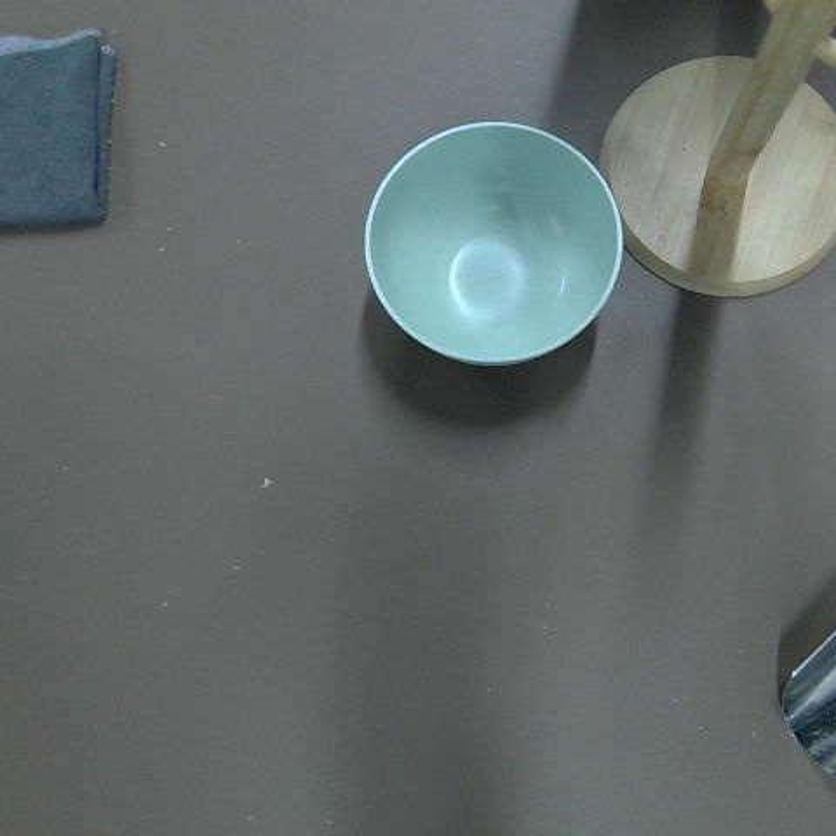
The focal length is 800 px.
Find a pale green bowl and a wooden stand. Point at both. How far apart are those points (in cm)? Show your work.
Pale green bowl: pixel (492, 225), depth ~ 46.7 cm
Wooden stand: pixel (728, 161), depth ~ 44.2 cm
Offset in the image plane ~ 13.4 cm
Depth offset = 46.7 - 44.2 = 2.5 cm
Distance = sqrt(offset in the image plane**2 + depth offset**2) = sqrt(13.4**2 + 2.5**2) = 13.6 cm
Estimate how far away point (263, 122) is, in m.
0.496
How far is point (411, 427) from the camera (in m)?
0.456
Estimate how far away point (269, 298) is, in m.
0.473
